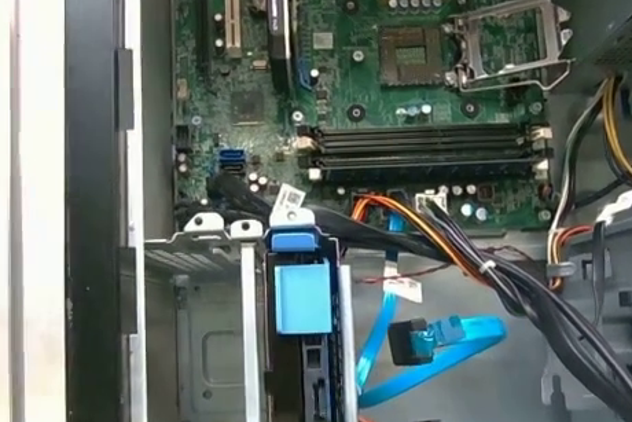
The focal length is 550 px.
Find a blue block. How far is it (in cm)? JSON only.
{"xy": [304, 305], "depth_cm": 20.8}
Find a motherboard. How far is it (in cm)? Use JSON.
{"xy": [319, 47], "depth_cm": 36.3}
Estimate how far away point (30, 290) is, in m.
0.37
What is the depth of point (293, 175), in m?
0.35
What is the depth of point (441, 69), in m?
0.36
